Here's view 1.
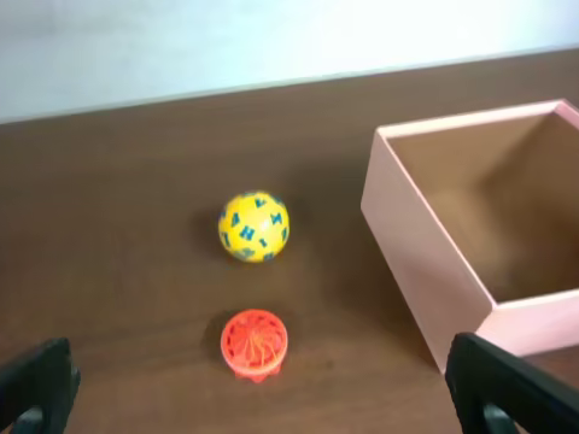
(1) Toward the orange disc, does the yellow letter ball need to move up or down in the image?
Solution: Down.
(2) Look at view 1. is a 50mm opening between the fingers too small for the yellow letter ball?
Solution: Yes.
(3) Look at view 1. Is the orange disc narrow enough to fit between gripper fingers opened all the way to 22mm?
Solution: No.
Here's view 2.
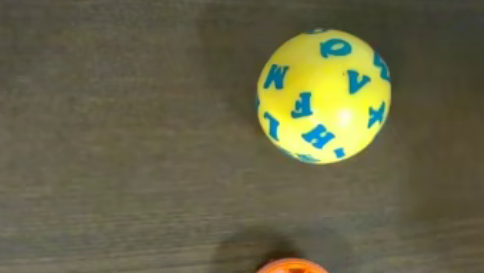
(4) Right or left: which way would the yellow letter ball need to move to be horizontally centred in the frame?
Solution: Left.
